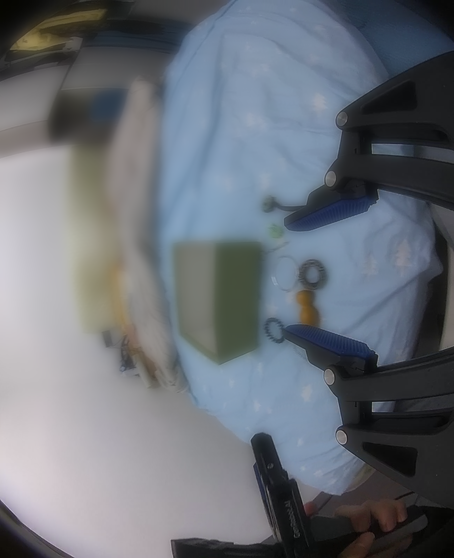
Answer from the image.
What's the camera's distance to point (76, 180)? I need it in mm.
Looks like 1367 millimetres.
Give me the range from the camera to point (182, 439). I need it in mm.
I'd estimate 1048 millimetres.
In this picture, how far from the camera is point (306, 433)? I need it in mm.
373 millimetres from the camera.
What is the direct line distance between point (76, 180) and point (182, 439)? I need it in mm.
Roughly 2194 millimetres in a straight line.
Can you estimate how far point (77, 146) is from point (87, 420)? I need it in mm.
It comes to 2320 millimetres.
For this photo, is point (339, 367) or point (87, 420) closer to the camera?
Going with point (339, 367).
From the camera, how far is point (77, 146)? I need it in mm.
I'd say 1294 millimetres.
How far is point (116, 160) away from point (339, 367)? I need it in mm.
I get 1433 millimetres.
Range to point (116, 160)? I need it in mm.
Looks like 1015 millimetres.
